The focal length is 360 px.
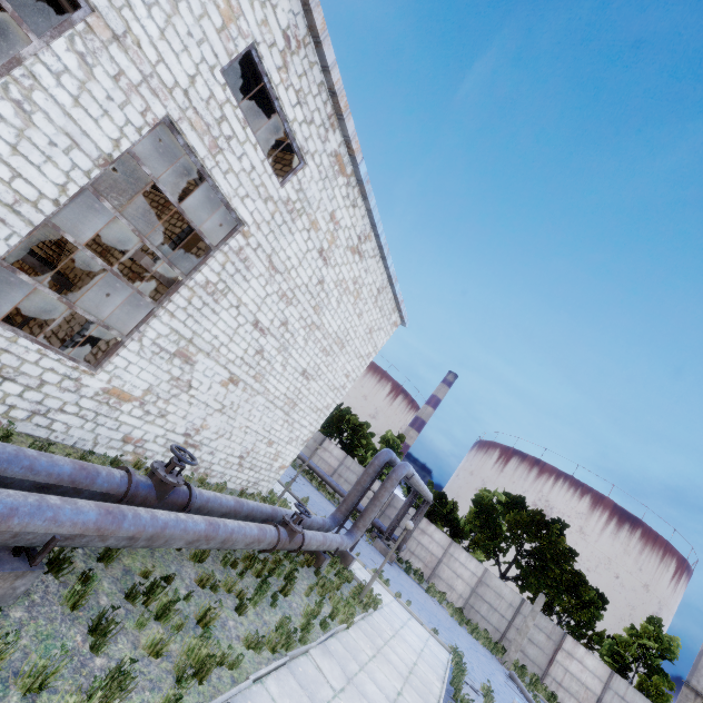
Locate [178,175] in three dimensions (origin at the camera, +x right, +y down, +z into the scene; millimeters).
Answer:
(-6671, -6783, 13709)

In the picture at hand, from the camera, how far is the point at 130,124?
6712 mm

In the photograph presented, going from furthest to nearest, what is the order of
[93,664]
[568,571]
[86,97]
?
[568,571] > [86,97] > [93,664]

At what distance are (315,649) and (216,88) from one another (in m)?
12.6

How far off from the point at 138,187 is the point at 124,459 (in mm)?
10687

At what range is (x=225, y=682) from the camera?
5711mm

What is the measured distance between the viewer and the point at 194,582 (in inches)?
291

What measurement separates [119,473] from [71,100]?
6.39m

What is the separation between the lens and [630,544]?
73502 mm

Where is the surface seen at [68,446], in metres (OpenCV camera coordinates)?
(-6.83, 2.29, 8.56)

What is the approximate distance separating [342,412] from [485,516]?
1760 cm

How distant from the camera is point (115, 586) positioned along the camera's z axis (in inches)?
230

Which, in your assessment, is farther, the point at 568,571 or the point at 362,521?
the point at 568,571

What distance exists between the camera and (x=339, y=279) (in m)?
13.5

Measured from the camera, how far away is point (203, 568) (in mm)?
8043

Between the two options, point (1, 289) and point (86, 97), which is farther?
point (1, 289)

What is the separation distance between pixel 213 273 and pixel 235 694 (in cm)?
857

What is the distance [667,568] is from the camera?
74.2 meters

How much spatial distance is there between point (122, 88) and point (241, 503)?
933cm

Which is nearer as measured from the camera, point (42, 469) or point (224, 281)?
point (42, 469)

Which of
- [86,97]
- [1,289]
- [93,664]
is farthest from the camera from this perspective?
[1,289]

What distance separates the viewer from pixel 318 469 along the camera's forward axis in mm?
31417

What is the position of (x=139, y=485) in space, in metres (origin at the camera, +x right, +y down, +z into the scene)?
(-3.88, 2.45, 6.50)
